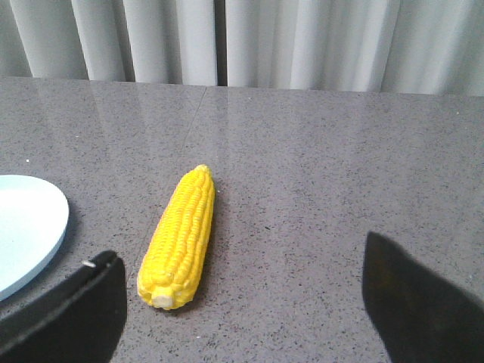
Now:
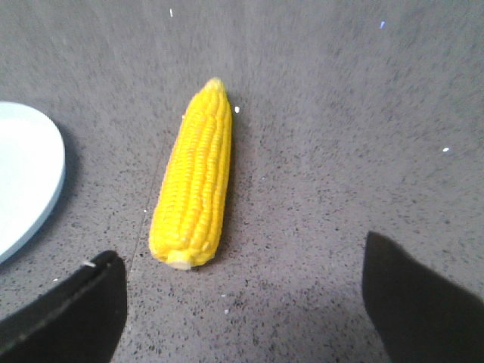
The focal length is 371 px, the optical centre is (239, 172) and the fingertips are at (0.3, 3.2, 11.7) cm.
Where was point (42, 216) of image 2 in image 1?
[39, 266]
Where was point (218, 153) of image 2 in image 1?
[202, 214]
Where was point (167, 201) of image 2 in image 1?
[156, 246]
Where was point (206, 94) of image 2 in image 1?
[195, 173]
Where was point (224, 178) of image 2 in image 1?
[206, 235]
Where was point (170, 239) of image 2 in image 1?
[157, 274]
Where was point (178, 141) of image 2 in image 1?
[169, 205]
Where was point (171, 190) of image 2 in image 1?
[160, 238]
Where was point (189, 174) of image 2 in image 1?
[177, 226]
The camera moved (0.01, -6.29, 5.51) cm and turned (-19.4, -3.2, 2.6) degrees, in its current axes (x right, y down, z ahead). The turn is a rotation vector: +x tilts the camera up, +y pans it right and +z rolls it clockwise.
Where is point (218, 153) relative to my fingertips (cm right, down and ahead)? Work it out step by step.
In image 1: (202, 214)
Lens distortion: small
Corrected for the turn = (202, 214) rotated by (19.4, 3.2, -2.6) degrees = (222, 88)
Parallax in y = 88 - 153 = -65 px
Pixels from centre = 88 - 172 = -84 px
Depth = (focal length × move down - pixels from centre × move ahead) / parallax = (371 × (-6.29) - (-84) × 5.51) / (-65) = (-2333.59 - (-462.84)) / (-65) = -1870.75 / (-65) = 28.8 cm
Right of the camera = (x - centre x) × depth / focal length = (218 - 239) × 28.8 / 371 = -1.6 cm
Down from the camera = (y - centre y) × depth / focal length = (153 - 172) × 28.8 / 371 = -1.5 cm
Offset = (right, down, depth) - fingertips = (-1.6, -1.5, 28.8) - (0.3, 3.2, 11.7) = (-1.9, -4.7, 17.1) cm
Between the fingers? no
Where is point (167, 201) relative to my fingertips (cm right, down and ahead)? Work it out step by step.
In image 1: (156, 246)
Lens distortion: small
Corrected for the turn = (156, 246) rotated by (19.4, 3.2, -2.6) degrees = (179, 122)
Parallax in y = 122 - 201 = -79 px
Pixels from centre = 122 - 172 = -50 px
Depth = (focal length × move down - pixels from centre × move ahead) / parallax = (371 × (-6.29) - (-50) × 5.51) / (-79) = (-2333.59 - (-275.5)) / (-79) = -2058.09 / (-79) = 26.1 cm
Right of the camera = (x - centre x) × depth / focal length = (167 - 239) × 26.1 / 371 = -5.1 cm
Down from the camera = (y - centre y) × depth / focal length = (201 - 172) × 26.1 / 371 = 2.0 cm
Offset = (right, down, depth) - fingertips = (-5.1, 2.0, 26.1) - (0.3, 3.2, 11.7) = (-5.4, -1.2, 14.4) cm
Between the fingers? no
